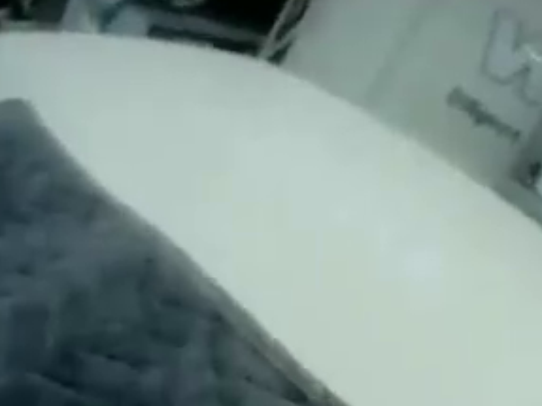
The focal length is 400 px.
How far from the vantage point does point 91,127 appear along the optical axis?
0.30 metres

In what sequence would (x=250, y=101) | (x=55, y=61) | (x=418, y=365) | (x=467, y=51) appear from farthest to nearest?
(x=467, y=51)
(x=250, y=101)
(x=55, y=61)
(x=418, y=365)

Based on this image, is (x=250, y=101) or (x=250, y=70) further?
(x=250, y=70)

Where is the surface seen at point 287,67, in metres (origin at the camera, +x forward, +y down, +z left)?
(2.751, -0.975, -0.081)

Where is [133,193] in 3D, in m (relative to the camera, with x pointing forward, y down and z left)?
(0.231, -0.009, 0.083)

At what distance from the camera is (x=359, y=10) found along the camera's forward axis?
7.927 feet

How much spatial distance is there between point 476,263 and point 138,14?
2.23m

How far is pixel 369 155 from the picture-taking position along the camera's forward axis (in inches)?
20.97

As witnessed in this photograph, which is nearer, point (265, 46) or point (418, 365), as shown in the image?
point (418, 365)

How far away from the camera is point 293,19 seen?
2.57m

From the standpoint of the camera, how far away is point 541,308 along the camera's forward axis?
308 mm

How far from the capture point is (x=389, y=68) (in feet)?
7.91

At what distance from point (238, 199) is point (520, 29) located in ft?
8.46

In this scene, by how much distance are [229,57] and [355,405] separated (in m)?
0.89

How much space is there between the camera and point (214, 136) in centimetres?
36.5

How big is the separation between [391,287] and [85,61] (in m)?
0.49

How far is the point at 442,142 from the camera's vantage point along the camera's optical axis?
7.888 ft

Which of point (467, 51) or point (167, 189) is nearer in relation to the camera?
point (167, 189)

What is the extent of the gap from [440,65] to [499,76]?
38.4cm

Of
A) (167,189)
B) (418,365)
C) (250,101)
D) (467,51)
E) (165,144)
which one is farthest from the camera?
(467,51)

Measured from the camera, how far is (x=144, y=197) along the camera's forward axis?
0.23 m

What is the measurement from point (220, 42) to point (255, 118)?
222.6 cm

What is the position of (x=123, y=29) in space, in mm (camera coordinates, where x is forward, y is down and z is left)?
(2057, -1028, 880)
